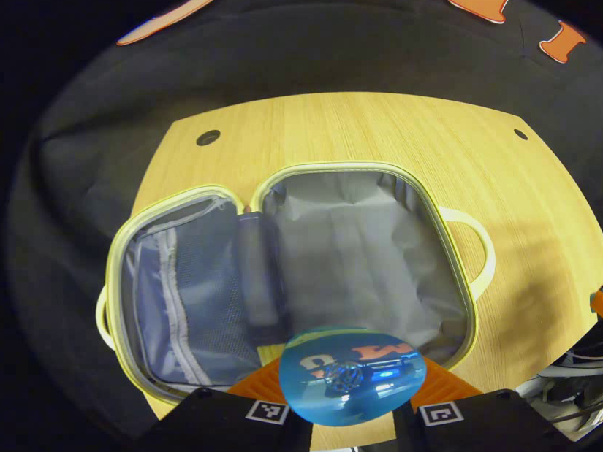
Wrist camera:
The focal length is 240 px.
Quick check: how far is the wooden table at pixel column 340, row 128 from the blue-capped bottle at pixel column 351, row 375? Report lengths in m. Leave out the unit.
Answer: 0.474
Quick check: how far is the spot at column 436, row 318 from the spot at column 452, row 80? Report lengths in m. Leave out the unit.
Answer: 0.653
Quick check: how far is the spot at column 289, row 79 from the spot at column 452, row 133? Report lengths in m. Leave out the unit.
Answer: 0.409
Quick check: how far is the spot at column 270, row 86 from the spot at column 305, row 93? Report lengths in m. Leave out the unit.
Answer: 0.096
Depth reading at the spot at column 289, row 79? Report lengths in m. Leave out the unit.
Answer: 0.451
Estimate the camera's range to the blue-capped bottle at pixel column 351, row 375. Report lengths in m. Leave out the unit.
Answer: 0.064
